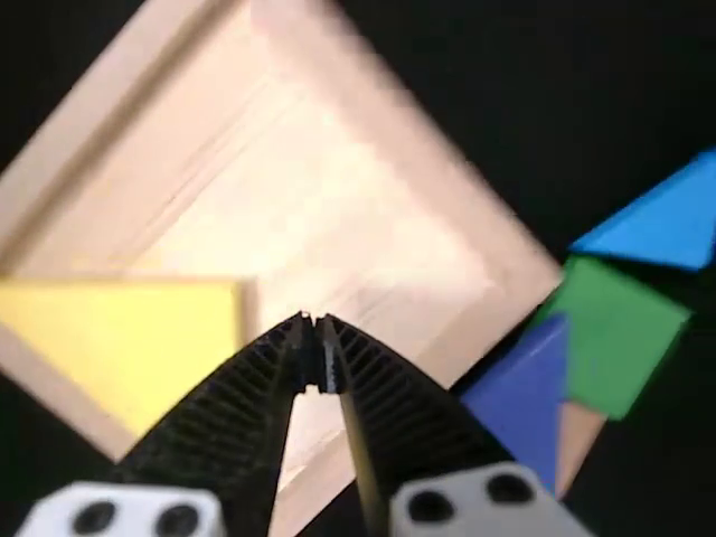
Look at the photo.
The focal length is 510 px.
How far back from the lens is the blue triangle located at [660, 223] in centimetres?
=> 14.1
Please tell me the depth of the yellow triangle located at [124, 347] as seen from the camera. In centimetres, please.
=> 14.6
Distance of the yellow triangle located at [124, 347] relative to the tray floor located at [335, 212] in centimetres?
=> 7.1
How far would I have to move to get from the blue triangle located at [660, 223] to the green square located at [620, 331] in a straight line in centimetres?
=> 3.2
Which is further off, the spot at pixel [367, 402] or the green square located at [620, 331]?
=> green square located at [620, 331]
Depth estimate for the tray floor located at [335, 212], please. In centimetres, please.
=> 14.1
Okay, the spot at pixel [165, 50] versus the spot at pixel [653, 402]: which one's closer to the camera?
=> spot at pixel [165, 50]
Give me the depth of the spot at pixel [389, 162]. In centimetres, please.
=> 13.8
